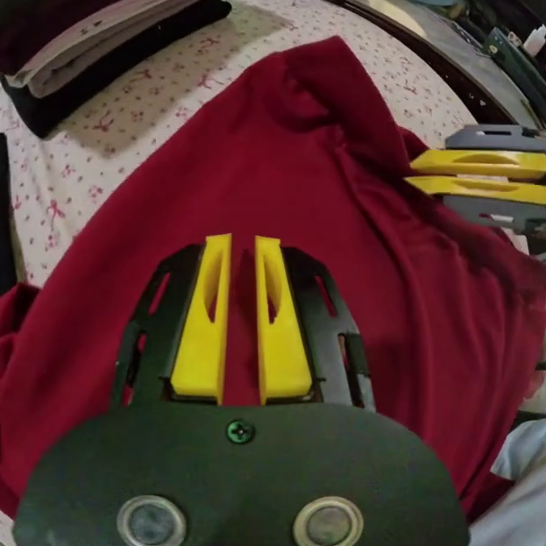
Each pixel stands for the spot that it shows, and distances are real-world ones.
The spot at pixel (204, 411) lies at a distance from the spot at pixel (25, 198) of about two hundred thirty-five millimetres.
The spot at pixel (264, 454) lies at a distance from the spot at pixel (162, 120) of about two hundred thirty millimetres.
The spot at pixel (151, 88) lies at a distance from the spot at pixel (206, 95) of about fifty-nine millimetres.
The spot at pixel (162, 120) lies at roughly one hundred seventy-one millimetres from the camera.
Between the spot at pixel (25, 198) and the spot at pixel (166, 413), the one that comes first in depth is the spot at pixel (166, 413).
Between the spot at pixel (264, 454) and the spot at pixel (206, 95), the greater distance from the camera belongs to the spot at pixel (206, 95).
